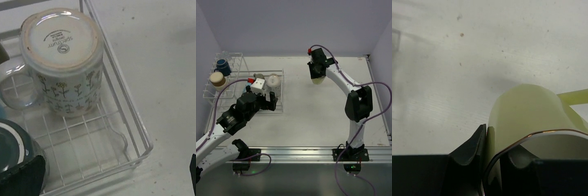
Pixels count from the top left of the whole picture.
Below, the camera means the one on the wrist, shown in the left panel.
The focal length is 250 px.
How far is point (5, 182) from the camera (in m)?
0.117
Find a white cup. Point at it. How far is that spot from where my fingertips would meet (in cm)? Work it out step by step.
Where the fingertips would meet: pixel (115, 171), depth ≈ 14.8 cm
White cup: pixel (61, 45), depth ≈ 25.5 cm
Forward = object depth - fingertip depth = 25.5 - 14.8 = 10.7 cm
Right of the fingertips ≈ -6.1 cm
Down from the fingertips ≈ -11.2 cm
Total distance = sqrt(forward^2 + right^2 + down^2) = sqrt(10.7^2 + (-6.1)^2 + (-11.2)^2) = 16.6 cm
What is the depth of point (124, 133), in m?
0.402
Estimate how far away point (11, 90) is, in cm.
40.3
